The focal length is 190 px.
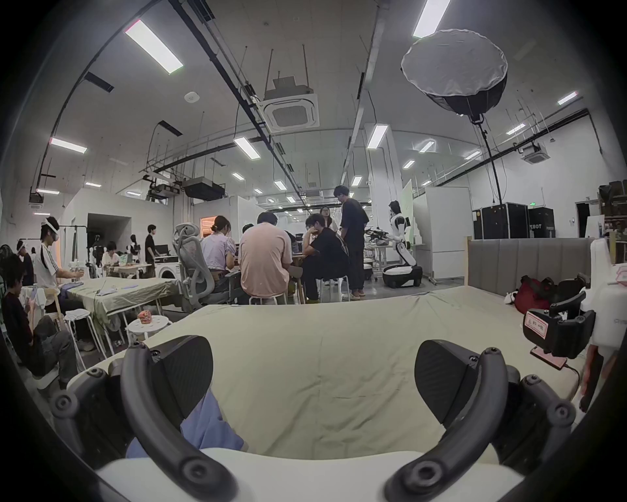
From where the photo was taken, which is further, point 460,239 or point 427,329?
point 460,239

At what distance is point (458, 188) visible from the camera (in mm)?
2684

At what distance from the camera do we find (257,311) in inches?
42.11

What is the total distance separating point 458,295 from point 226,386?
4.367ft

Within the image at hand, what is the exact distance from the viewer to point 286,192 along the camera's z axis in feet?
26.02

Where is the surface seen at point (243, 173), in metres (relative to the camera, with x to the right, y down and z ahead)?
(-2.962, -3.308, 7.070)

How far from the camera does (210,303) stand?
159.7cm

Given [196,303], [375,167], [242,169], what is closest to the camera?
[196,303]

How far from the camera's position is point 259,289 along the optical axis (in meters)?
1.51

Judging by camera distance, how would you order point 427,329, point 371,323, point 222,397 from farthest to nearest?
1. point 371,323
2. point 427,329
3. point 222,397

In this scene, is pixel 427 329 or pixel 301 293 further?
pixel 301 293

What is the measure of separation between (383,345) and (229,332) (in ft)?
2.26

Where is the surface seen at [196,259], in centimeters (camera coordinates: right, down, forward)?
(-107.4, 6.7, 148.1)

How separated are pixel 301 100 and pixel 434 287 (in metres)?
3.80

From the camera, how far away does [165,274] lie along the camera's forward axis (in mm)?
2193

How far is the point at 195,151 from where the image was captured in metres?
5.24

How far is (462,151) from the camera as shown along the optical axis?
5329 millimetres

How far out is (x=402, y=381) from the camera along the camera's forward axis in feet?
1.29

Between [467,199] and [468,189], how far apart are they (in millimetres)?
213

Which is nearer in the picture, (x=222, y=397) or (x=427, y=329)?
(x=222, y=397)

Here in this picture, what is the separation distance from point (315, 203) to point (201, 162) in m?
5.11

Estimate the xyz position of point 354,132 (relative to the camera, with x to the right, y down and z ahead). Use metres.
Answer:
(1.201, -3.501, 4.669)

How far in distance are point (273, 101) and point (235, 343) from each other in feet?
10.92
